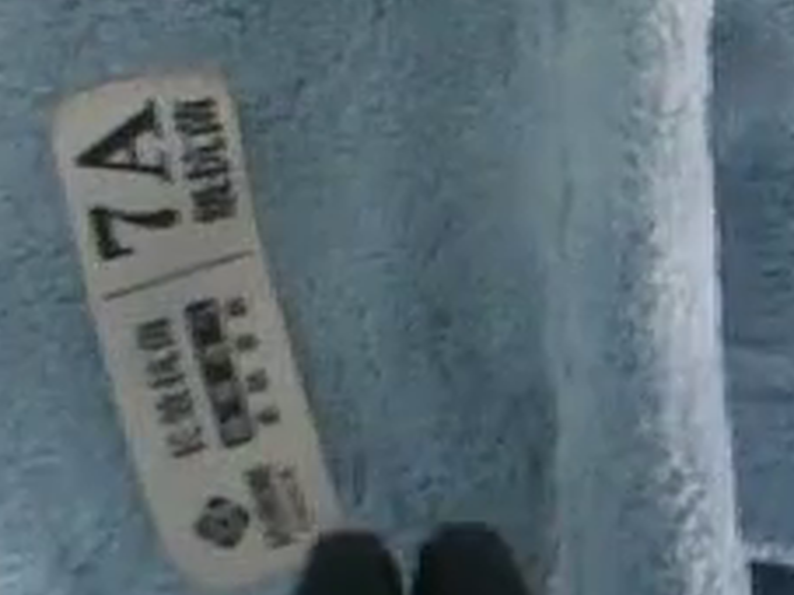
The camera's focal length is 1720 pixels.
I'm curious how wide the small white tag at <215, 418> is. Report lengths in inches. Return JSON. Answer: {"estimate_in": 0.8}
what length is the small white tag at <215, 418>
Report lengths in inches. Return JSON. Answer: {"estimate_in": 2.3}
